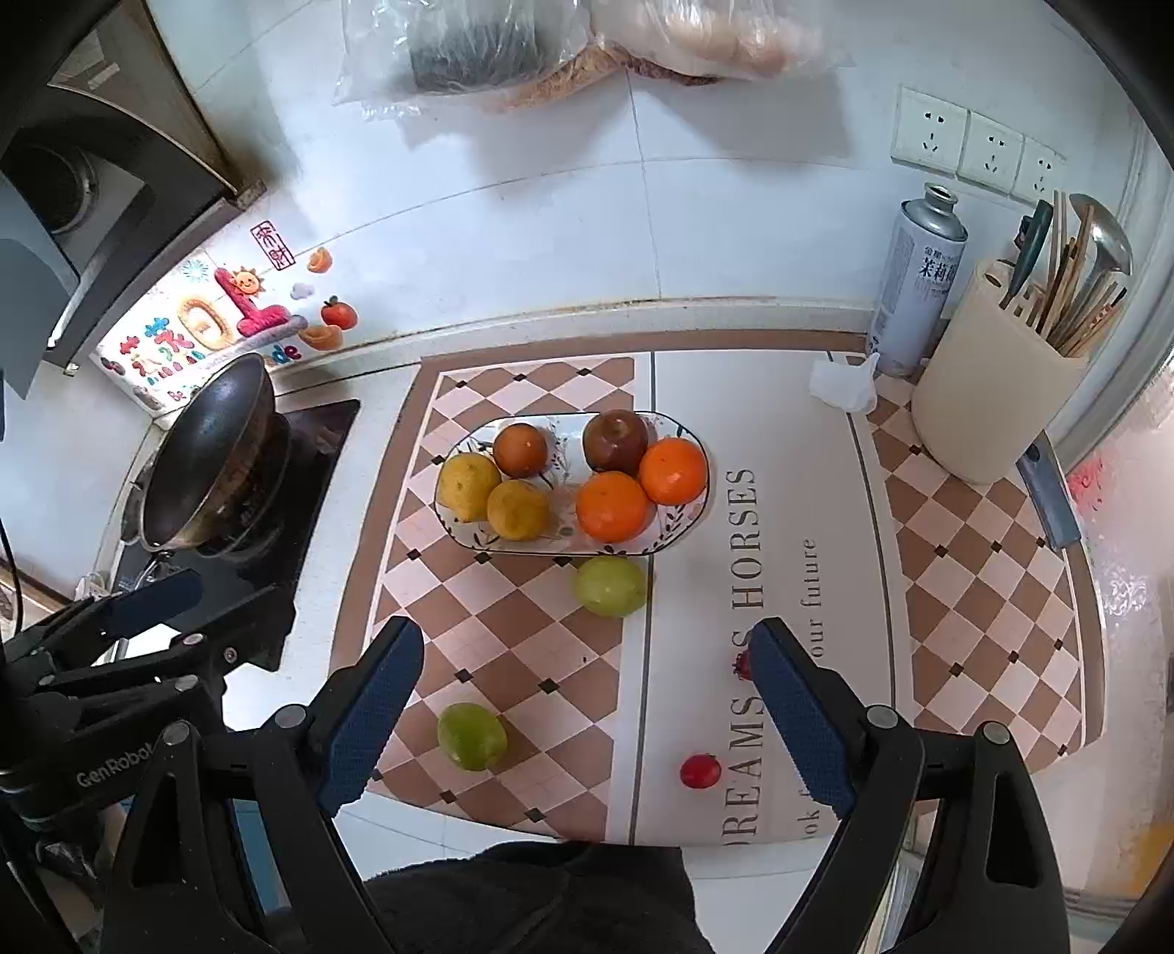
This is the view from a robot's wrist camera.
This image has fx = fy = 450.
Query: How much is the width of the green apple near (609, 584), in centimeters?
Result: 5.8
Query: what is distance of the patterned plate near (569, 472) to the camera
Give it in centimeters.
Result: 46.1
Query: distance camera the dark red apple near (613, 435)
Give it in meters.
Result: 0.405
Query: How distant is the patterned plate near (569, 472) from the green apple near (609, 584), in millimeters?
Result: 146
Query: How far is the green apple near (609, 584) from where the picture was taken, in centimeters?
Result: 35.5
